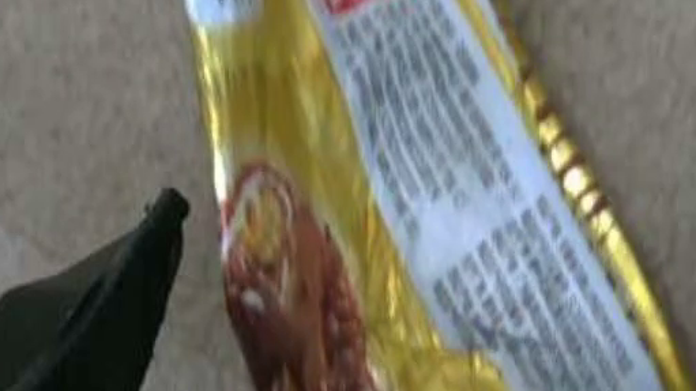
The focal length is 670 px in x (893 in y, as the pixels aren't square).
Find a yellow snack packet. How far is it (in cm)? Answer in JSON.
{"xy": [432, 297], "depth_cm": 12.3}
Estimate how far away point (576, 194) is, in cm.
12.2
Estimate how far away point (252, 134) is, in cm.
11.9
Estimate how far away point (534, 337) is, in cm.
11.8
